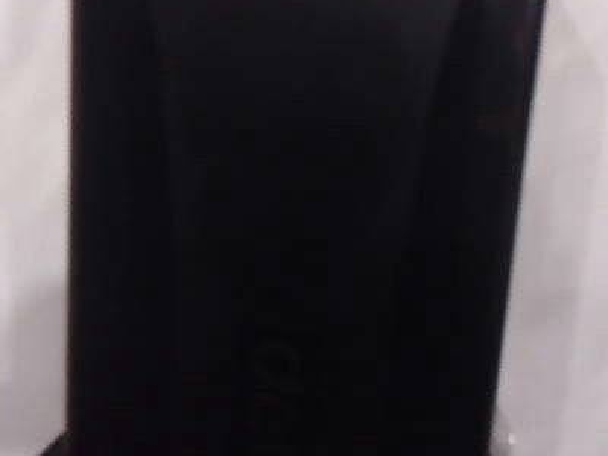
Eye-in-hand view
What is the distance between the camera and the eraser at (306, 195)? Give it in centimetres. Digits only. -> 8.7
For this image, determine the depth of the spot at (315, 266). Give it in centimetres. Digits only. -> 8.9
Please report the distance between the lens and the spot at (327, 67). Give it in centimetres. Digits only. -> 8.2
